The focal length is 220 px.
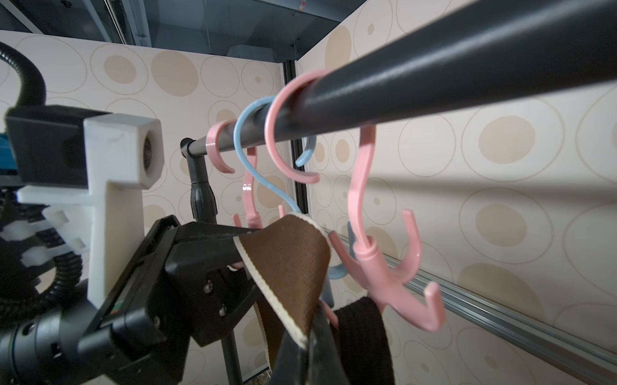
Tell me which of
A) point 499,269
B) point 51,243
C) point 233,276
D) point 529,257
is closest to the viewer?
point 51,243

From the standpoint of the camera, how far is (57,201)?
0.10 meters

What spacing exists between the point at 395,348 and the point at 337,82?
0.64m

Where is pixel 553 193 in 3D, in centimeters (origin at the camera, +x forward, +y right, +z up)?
(25.5, 29.2, -0.3)

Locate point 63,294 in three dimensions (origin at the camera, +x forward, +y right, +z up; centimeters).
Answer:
(12.4, -14.0, -5.5)

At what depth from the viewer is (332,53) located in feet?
1.77

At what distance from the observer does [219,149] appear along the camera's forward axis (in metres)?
0.17

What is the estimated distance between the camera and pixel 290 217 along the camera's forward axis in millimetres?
112

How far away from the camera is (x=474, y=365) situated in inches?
14.79

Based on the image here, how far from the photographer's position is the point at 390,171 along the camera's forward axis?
0.45m

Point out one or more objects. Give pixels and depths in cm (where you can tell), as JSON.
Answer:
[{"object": "pink hook", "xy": [384, 273], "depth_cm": 9.9}, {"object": "blue hook", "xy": [259, 176]}]

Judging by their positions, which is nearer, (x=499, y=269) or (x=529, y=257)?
(x=529, y=257)

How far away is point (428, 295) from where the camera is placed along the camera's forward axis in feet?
0.33

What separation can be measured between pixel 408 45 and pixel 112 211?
138 mm

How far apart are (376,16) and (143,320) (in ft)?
1.75

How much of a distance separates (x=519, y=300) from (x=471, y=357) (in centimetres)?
15.0

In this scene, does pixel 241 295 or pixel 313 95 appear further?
pixel 241 295

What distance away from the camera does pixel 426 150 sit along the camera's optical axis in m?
0.38
